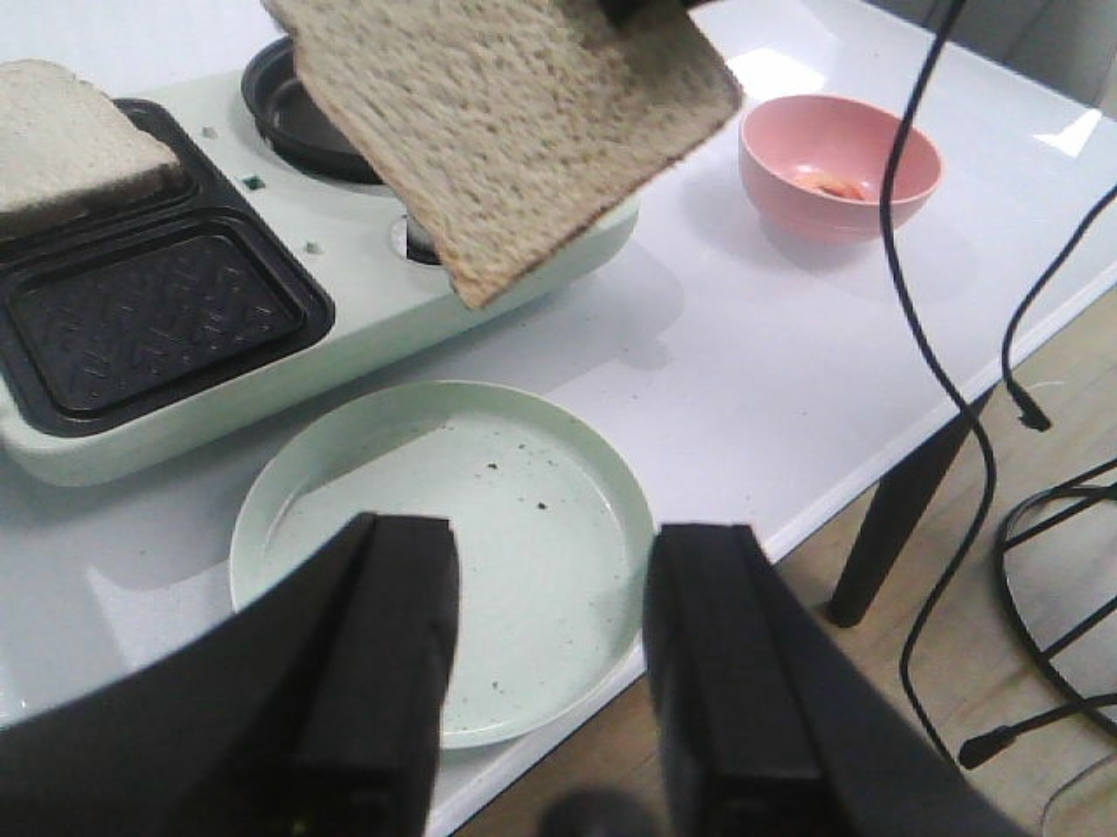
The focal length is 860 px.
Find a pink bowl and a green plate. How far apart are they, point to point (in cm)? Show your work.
Pink bowl: pixel (812, 149), depth ≈ 61.1 cm
Green plate: pixel (545, 506), depth ≈ 41.5 cm
Offset in the image plane ≈ 29.2 cm
Depth offset = 61.1 - 41.5 = 19.6 cm
Straight-line distance = sqrt(offset in the image plane^2 + depth offset^2) = sqrt(29.2^2 + 19.6^2) = 35.2 cm
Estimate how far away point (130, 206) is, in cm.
45.2
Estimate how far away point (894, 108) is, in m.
0.733
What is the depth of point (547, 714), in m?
0.341
